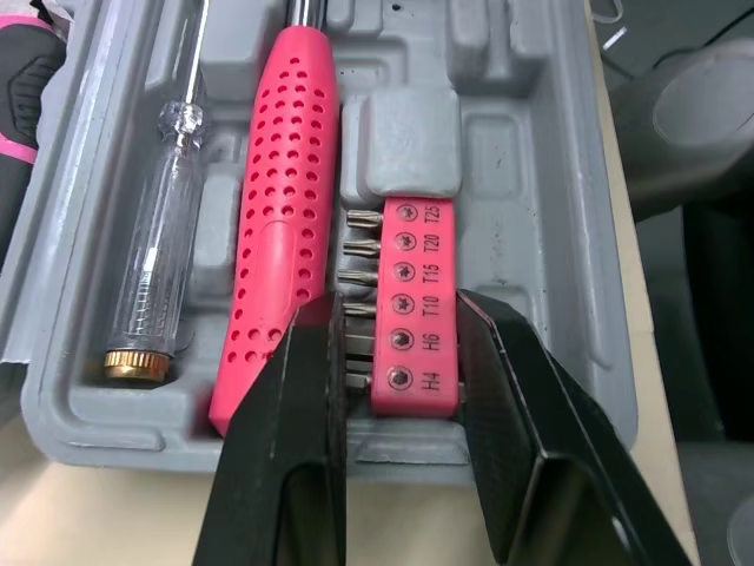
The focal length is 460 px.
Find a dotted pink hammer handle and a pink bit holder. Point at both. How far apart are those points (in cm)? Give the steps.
Dotted pink hammer handle: at (277, 236), depth ~ 9.8 cm
Pink bit holder: at (415, 309), depth ~ 9.5 cm
Gap in the image plane ~ 3.3 cm
Depth gap = 9.8 - 9.5 = 0.3 cm
Straight-line distance = sqrt(gap in the image plane**2 + depth gap**2) = sqrt(3.3**2 + 0.3**2) = 3.3 cm
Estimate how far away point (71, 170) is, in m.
0.097
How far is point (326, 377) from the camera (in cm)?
6.5
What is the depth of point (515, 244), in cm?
11.3
